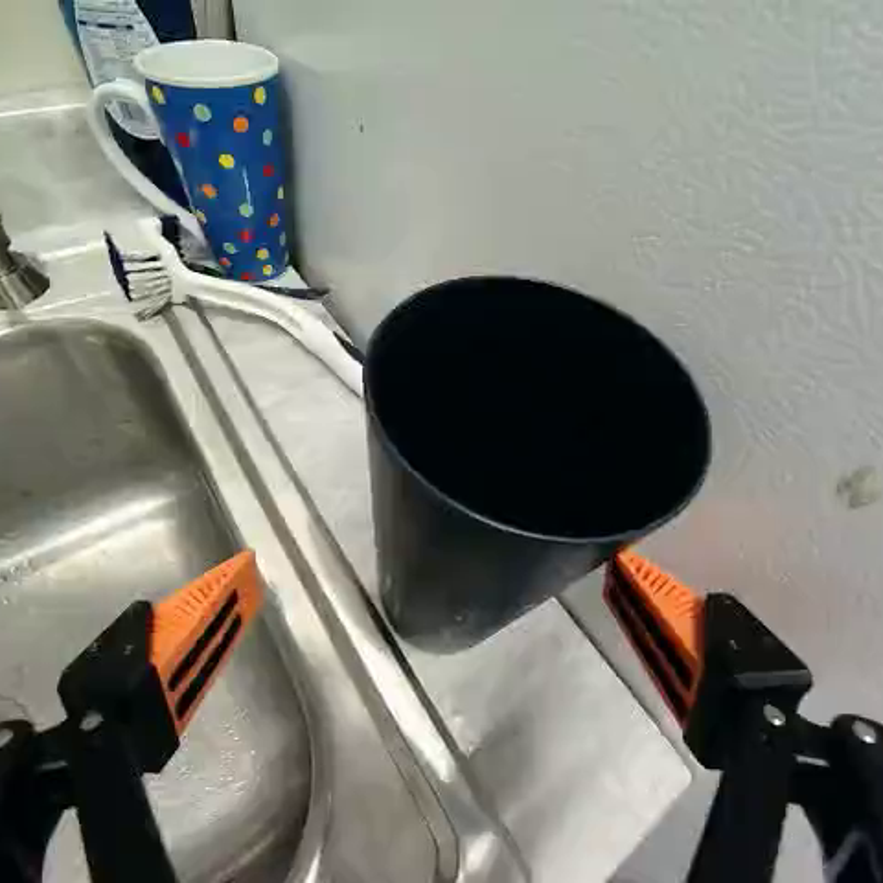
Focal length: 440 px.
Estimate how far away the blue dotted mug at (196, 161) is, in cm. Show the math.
Real size: about 12.4 cm
Edge pixels: (115, 166), (282, 157)
Apparent size = sqrt((282 - 115)^2 + (166 - 157)^2) = 167 px
Depth = focal length * real size / apparent size = 440 * 12.4 / 167 = 32.7 cm
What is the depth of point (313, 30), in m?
0.250
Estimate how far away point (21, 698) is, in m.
0.363
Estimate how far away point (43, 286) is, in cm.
33.9
